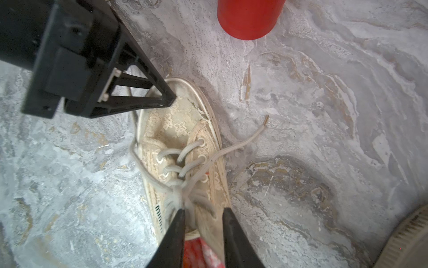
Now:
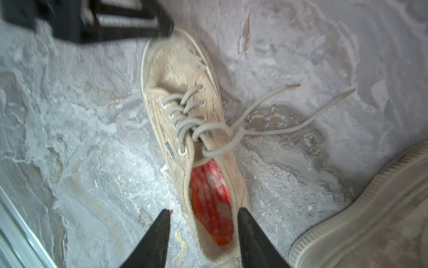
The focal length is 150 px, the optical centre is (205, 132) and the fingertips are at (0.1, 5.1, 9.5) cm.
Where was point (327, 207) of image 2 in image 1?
out of view
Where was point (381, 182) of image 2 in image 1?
[398, 248]
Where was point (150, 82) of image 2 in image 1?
[147, 132]
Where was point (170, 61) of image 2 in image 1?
[171, 111]
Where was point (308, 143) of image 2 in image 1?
[316, 199]
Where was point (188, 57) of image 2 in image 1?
[190, 109]
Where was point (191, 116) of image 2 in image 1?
[189, 178]
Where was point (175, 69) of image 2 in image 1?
[175, 119]
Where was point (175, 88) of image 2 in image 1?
[174, 138]
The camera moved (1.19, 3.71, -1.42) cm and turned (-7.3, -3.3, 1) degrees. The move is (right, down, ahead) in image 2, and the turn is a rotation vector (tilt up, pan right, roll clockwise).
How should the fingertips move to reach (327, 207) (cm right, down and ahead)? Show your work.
In image 1: out of view, so can't triangulate
Estimated depth: about 19.3 cm
Right of the camera: about 15.8 cm
Down from the camera: about 9.1 cm
From the fingertips = (right, down, depth) - fingertips = (15.8, 9.1, 19.3) - (0.1, 5.1, 9.5) = (15.7, 4.0, 9.8) cm
Is that point where the fingertips would close? no
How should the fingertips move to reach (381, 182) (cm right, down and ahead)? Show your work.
In image 1: (398, 248)
Lens distortion: small, but non-square pixels can throw off triangulation
Estimated depth: about 17.6 cm
Right of the camera: about 20.7 cm
Down from the camera: about 5.5 cm
From the fingertips = (right, down, depth) - fingertips = (20.7, 5.5, 17.6) - (0.1, 5.1, 9.5) = (20.6, 0.4, 8.1) cm
Is that point where the fingertips would close? no
